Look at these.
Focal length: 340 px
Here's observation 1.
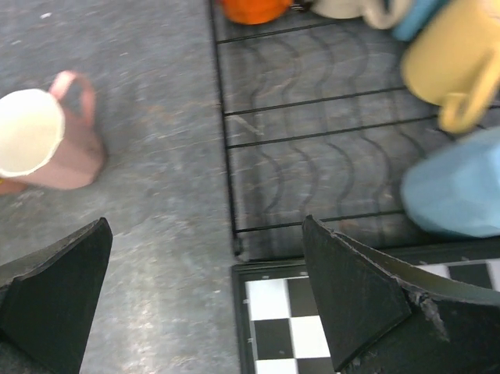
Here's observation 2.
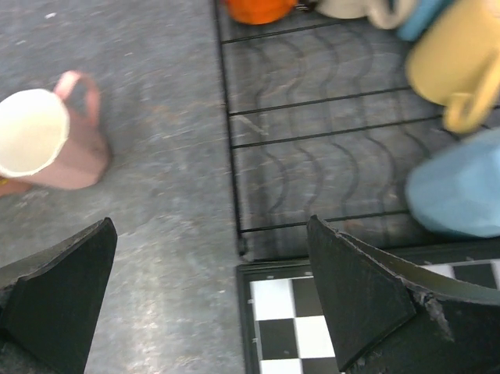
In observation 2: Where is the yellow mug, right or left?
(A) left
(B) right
(B)
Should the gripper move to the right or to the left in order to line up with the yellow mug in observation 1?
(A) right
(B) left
(A)
